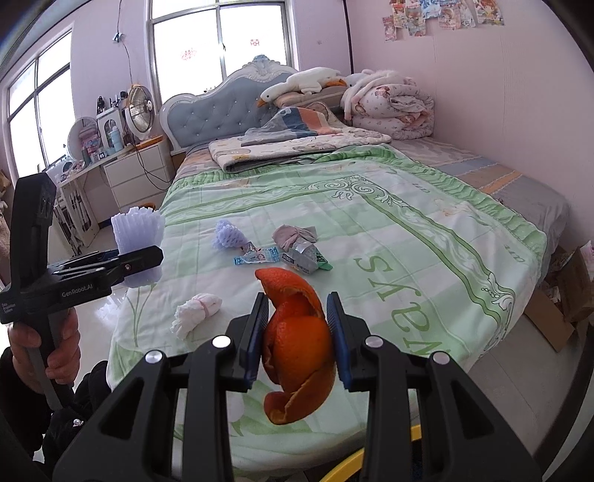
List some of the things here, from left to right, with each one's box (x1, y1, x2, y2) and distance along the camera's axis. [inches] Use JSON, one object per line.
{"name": "electric fan", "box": [125, 85, 155, 141], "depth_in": 52.2}
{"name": "folded blanket", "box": [209, 102, 391, 174], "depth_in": 47.4}
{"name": "blue snack wrapper", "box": [234, 247, 280, 265], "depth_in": 16.2}
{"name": "folded blanket", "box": [241, 107, 341, 146], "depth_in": 57.6}
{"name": "white goose plush toy", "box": [258, 67, 340, 107], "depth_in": 61.4}
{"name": "folded blanket", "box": [341, 70, 416, 121], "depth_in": 54.3}
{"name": "folded blanket", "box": [353, 84, 434, 140], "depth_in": 48.1}

